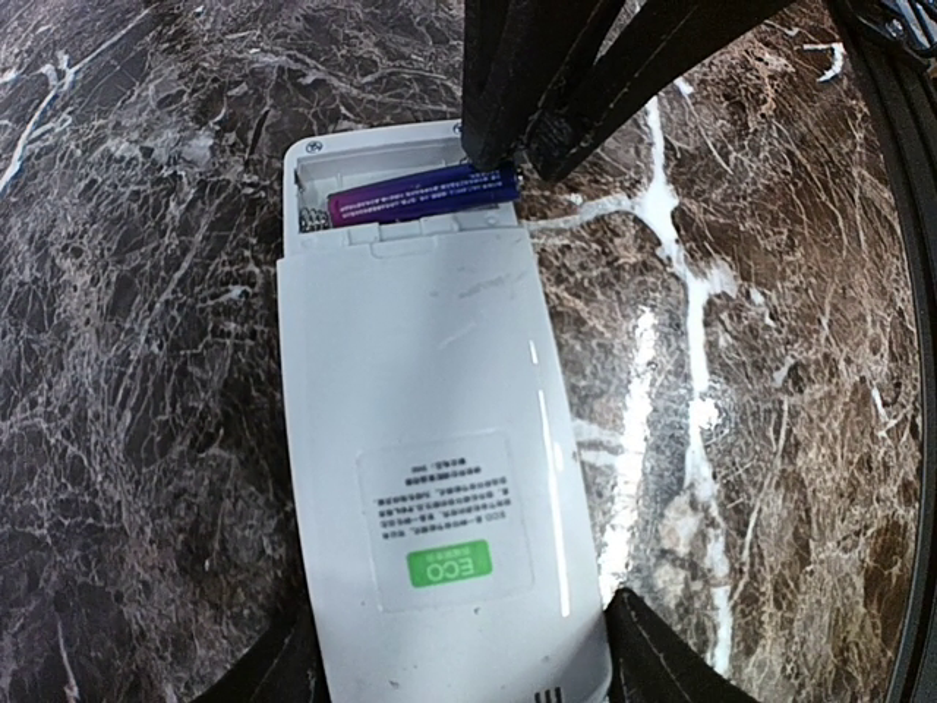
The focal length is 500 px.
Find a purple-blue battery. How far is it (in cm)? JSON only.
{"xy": [450, 189], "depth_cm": 10.2}
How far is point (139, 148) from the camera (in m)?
0.125
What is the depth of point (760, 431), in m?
0.113
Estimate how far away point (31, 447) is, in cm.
10.0
